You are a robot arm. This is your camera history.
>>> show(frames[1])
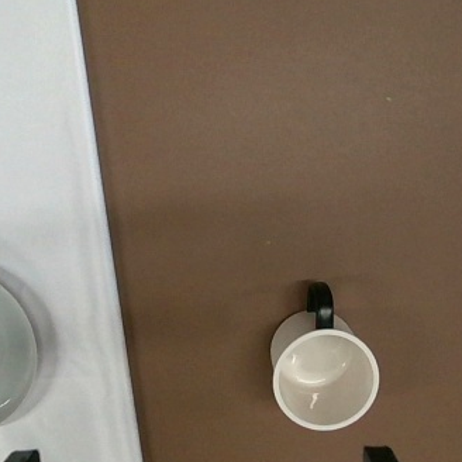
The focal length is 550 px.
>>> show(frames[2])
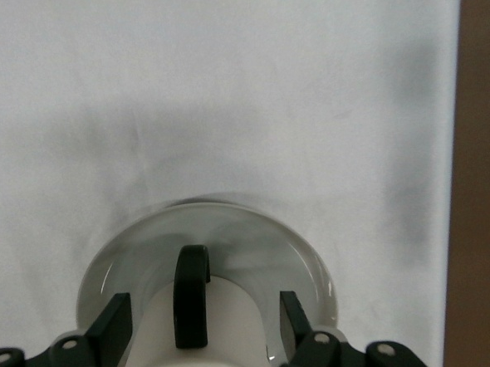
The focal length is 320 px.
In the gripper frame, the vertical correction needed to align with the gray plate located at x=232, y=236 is 0.7 in up.
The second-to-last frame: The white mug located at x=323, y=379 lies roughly 16.3 in from the fingertips.
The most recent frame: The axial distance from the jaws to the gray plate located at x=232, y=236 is 2.3 in.
